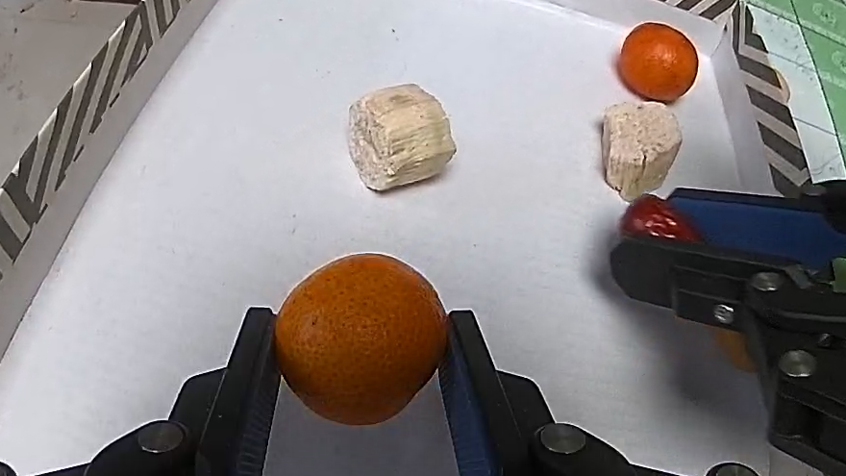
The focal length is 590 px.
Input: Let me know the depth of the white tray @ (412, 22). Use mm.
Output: The depth is 230 mm.
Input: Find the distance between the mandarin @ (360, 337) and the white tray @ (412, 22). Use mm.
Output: Roughly 158 mm in a straight line.
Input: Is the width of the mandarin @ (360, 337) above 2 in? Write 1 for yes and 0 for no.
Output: 0
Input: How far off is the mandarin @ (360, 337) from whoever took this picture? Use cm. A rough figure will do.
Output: Roughly 10 cm.
